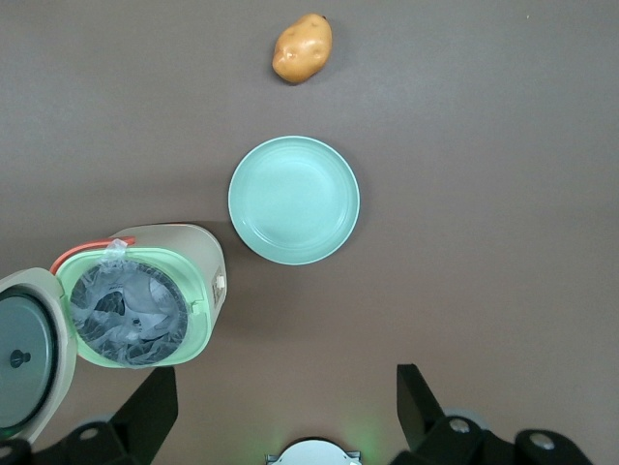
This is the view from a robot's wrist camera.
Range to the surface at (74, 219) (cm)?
59.4 cm

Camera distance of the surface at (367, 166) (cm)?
58.0 cm

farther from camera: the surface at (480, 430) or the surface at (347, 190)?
The surface at (347, 190)

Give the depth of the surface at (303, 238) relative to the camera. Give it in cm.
60.4 cm

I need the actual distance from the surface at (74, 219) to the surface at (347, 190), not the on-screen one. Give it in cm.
43.9 cm

